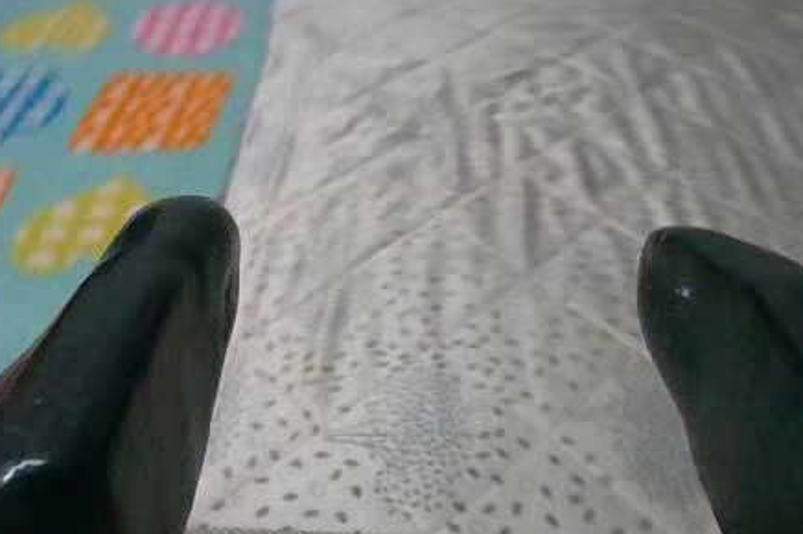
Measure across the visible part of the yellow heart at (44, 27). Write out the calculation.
Actual span ≈ 12.0 cm
Endpoints: (4, 27), (107, 27)
Span in pixels = 107 - 4 = 103 px
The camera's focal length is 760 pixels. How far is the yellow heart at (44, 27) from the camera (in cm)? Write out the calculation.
Distance from the camera = focal length × actual span / span in pixels = 760 × 12.0 / 103 = 88.5 cm
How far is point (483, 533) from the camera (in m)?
0.430
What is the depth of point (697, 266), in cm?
8.9
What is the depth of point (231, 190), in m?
0.660
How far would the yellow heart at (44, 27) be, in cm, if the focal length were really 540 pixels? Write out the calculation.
Distance from the camera = focal length × actual span / span in pixels = 540 × 12.0 / 103 = 62.9 cm
